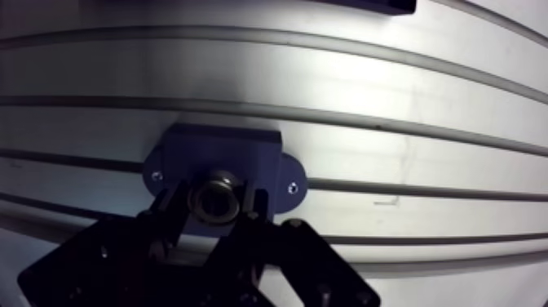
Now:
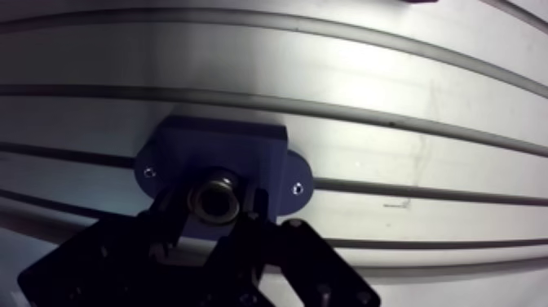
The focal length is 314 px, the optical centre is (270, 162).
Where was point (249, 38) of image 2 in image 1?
[242, 52]
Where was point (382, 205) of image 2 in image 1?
[373, 202]
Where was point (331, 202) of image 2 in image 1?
[324, 200]
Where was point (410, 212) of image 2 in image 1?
[399, 209]
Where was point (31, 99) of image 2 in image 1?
[44, 109]
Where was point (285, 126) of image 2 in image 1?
[279, 132]
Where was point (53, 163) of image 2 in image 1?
[65, 169]
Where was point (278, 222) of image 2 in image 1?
[277, 221]
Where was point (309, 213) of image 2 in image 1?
[304, 211]
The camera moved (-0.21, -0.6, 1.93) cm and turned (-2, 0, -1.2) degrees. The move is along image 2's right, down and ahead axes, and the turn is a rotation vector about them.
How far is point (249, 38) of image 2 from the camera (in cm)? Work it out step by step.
In image 1: (242, 52)
Lens distortion: too large to triangulate
Estimated depth ≈ 17.0 cm
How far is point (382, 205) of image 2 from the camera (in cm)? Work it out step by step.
In image 1: (373, 202)
Lens distortion: too large to triangulate
Estimated depth ≈ 21.6 cm
